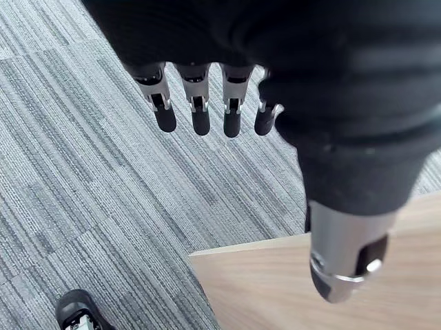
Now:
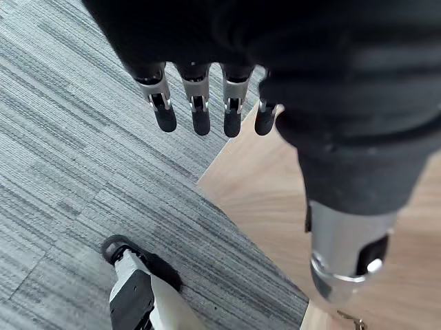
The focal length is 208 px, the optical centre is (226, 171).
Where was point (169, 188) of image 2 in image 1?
[158, 248]
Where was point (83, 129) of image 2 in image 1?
[97, 163]
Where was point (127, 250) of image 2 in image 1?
[85, 316]
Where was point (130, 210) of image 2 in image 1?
[107, 264]
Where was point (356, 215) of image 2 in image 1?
on the gripper
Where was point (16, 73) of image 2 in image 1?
[58, 94]
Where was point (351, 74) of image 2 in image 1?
on the gripper
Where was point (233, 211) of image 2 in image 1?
[219, 305]
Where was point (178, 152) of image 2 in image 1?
[181, 211]
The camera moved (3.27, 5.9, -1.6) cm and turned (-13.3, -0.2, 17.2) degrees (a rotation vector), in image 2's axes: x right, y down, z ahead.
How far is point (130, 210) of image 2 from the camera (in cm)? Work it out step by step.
Same point in image 1: (107, 264)
Lens distortion: small
With the camera's turn undone = (107, 264) rotated by (13.3, 0.2, -17.2) degrees = (141, 238)
Shift in y = 238 - 210 = 28 px
Pixels from centre = 238 - 171 = 67 px
Depth = (focal length * move down - pixels from centre * move ahead) / shift = (208 * 5.9 - 67 * (-1.6)) / 28 = (1227.2 - (-107.2)) / 28 = 1334.4 / 28 = 47.7 cm
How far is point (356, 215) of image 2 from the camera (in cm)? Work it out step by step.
Same point in image 1: it moves with the camera, so can't triangulate
Depth: about 5.5 cm
